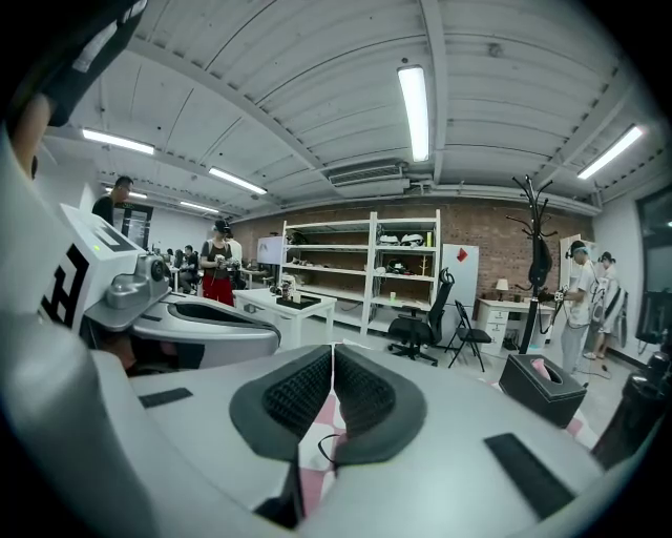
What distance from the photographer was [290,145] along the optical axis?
6.272 feet

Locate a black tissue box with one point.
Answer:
(541, 387)

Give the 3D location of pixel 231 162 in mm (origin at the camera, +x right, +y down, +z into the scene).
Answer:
(-2023, -2028, 2408)

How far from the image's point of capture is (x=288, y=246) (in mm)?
3335

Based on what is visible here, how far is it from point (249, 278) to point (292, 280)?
3756 millimetres

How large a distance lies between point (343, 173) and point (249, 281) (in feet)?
12.06

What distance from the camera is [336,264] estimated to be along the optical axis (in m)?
3.46

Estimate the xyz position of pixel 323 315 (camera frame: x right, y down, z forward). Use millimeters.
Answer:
(-251, 957, 3075)

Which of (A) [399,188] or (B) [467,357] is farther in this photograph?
(A) [399,188]

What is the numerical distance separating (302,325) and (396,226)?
237.8 cm

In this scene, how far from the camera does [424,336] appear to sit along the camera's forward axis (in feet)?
4.86

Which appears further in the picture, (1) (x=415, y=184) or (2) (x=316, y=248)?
(2) (x=316, y=248)

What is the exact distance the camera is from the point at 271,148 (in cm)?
213.2

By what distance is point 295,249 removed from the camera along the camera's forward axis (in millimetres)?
3901

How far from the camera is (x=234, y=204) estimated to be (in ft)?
14.79

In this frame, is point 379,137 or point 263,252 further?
point 263,252

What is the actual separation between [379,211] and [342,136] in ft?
5.34

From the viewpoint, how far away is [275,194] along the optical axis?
3905mm
